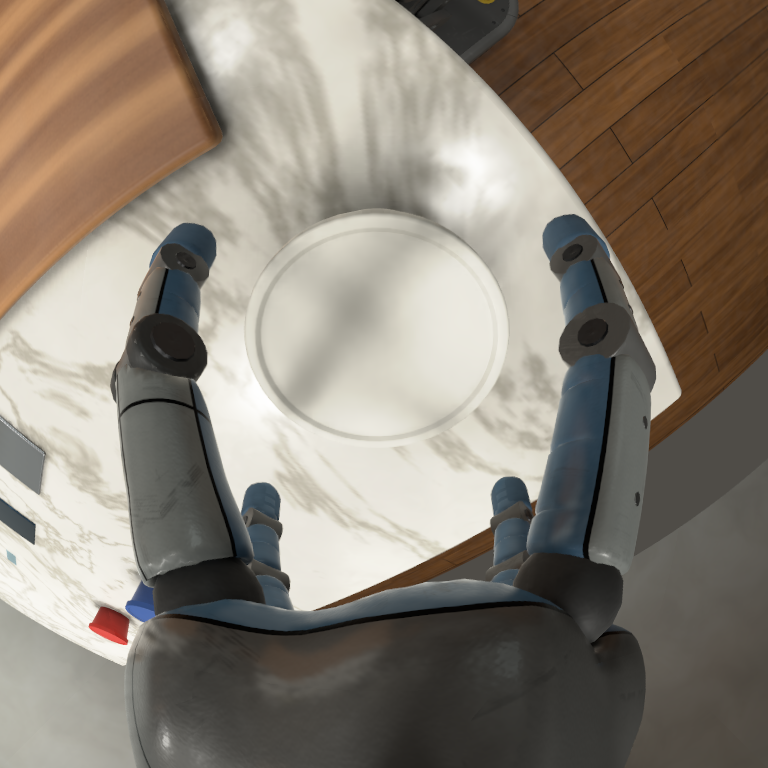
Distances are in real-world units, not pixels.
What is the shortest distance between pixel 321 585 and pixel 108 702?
2.237 meters

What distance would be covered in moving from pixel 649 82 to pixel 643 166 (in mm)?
290

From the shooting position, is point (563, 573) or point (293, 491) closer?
point (563, 573)

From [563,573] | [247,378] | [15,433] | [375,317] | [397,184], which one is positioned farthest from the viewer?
[15,433]

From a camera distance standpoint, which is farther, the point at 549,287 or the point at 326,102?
the point at 549,287

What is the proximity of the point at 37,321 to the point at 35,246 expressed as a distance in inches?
3.06

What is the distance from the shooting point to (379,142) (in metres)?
0.171

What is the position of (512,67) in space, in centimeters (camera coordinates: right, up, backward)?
(35.0, 86.3, -78.1)

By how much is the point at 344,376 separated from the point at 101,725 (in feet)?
8.376

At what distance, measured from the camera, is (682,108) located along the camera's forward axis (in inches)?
30.44

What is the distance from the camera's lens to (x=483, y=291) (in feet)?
0.465

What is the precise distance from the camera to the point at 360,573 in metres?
0.404

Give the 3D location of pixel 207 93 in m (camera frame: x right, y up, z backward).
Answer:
(-0.091, 0.150, -0.148)

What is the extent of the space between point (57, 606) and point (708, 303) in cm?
240.0

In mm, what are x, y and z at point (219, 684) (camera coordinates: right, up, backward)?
(-16, -29, -27)

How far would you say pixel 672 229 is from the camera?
1.023m

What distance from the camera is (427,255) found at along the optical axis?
0.440ft

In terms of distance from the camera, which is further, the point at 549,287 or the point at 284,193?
the point at 549,287

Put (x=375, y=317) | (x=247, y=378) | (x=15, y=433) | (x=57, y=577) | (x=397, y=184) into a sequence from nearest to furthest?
(x=375, y=317) → (x=397, y=184) → (x=247, y=378) → (x=15, y=433) → (x=57, y=577)

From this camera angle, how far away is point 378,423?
0.586 feet

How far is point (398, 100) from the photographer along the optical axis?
158 mm

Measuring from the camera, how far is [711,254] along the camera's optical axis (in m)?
1.058

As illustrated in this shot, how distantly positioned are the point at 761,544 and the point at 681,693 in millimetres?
1099
